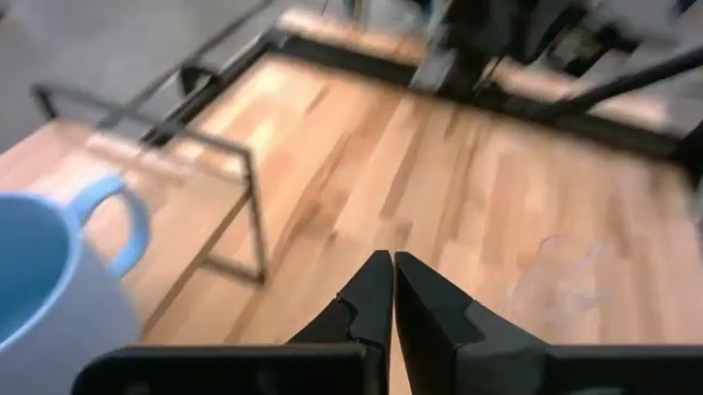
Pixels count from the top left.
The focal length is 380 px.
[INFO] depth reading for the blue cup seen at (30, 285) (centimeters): 20.8
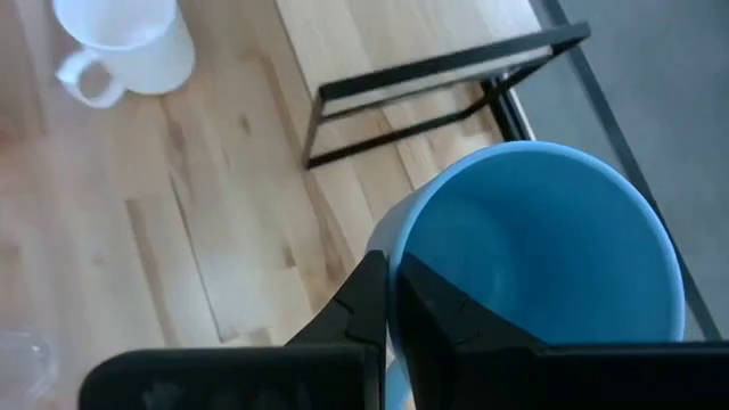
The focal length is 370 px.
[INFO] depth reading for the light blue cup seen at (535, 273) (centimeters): 15.2
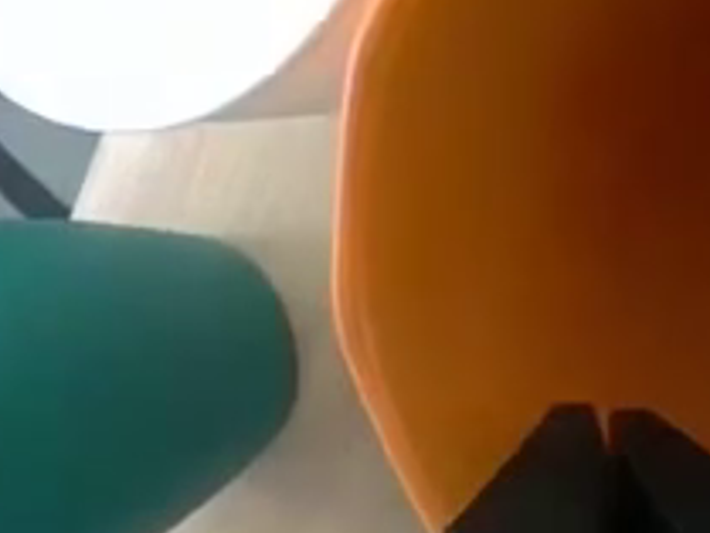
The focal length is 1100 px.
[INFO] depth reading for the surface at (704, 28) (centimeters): 12.8
